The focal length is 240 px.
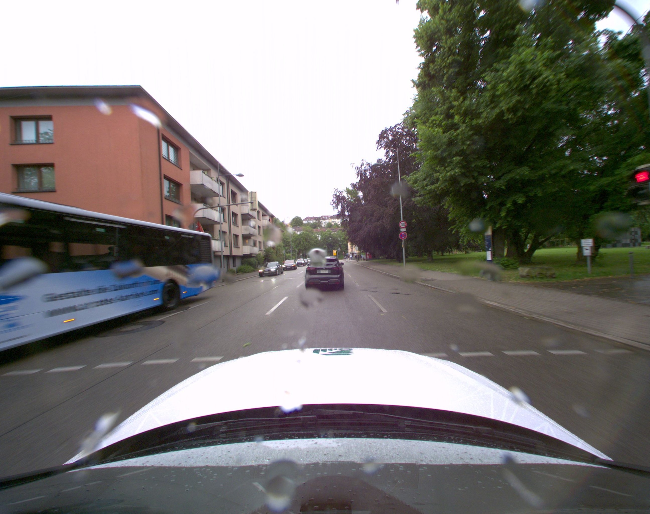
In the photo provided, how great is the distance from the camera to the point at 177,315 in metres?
7.50

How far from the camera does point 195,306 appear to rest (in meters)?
9.04

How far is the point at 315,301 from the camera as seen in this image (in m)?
8.58

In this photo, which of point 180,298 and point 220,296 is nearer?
point 180,298

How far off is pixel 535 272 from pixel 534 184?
5749 mm

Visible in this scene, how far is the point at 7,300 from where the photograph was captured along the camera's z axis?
13.6 ft

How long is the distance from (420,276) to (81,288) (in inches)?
598

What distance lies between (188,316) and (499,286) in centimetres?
1126

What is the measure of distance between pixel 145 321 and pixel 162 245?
16.9 feet

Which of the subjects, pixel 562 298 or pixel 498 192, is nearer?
pixel 562 298

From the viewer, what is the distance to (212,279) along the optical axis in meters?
11.3

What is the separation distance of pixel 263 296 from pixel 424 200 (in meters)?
11.5

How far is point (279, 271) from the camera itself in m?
25.7

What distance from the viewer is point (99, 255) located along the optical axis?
19.1 feet

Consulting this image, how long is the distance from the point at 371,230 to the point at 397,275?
14812 millimetres

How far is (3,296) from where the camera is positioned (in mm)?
4124

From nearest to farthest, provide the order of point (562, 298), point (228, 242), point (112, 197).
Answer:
1. point (562, 298)
2. point (112, 197)
3. point (228, 242)

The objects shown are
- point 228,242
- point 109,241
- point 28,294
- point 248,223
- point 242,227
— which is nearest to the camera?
point 28,294

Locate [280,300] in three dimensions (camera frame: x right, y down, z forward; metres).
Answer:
(-1.80, 1.60, 8.87)

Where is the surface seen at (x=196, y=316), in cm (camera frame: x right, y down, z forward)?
(-385, 173, 705)

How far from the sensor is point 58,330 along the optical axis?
490 cm

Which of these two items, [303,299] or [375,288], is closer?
[303,299]

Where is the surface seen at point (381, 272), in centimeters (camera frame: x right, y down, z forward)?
(493, 158, 2318)
